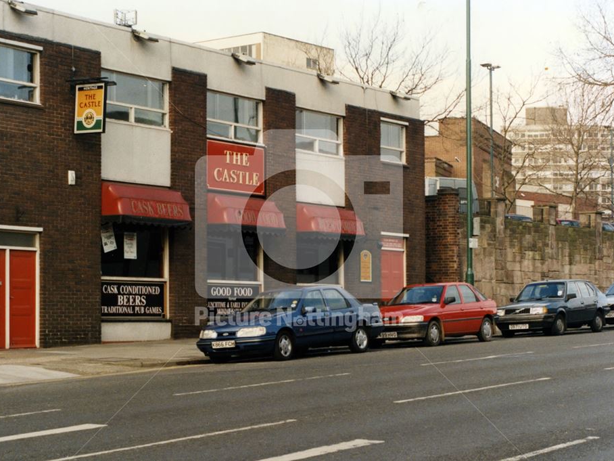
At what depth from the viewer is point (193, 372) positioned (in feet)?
56.8

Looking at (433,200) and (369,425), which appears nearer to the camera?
(369,425)

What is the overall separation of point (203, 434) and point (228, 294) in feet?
56.8

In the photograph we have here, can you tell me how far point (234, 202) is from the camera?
26640mm

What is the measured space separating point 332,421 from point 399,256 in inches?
894

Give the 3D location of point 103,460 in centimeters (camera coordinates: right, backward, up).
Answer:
(-179, -848, -202)

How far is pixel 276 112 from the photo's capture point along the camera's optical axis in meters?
28.8

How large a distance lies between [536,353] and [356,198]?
12399mm

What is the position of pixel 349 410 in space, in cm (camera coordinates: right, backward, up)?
(51, -1160, -215)

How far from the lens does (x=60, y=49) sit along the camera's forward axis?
23.1 metres

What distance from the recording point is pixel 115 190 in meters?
23.9

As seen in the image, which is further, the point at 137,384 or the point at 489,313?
the point at 489,313

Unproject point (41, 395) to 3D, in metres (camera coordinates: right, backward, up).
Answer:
(-3.82, -13.92, -2.38)

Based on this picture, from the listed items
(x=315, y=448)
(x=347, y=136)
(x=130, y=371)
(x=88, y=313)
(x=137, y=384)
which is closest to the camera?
(x=315, y=448)

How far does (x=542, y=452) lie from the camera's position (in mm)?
8682

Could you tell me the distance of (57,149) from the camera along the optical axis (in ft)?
75.6

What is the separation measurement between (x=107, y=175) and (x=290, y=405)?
43.8 feet

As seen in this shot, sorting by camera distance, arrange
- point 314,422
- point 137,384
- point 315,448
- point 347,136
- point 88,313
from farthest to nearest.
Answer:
point 347,136, point 88,313, point 137,384, point 314,422, point 315,448

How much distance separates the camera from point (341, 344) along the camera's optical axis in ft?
71.0

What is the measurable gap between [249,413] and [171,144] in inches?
600

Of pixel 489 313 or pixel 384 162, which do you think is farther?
pixel 384 162

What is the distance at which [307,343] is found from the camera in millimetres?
20095

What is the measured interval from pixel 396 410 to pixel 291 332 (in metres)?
8.32
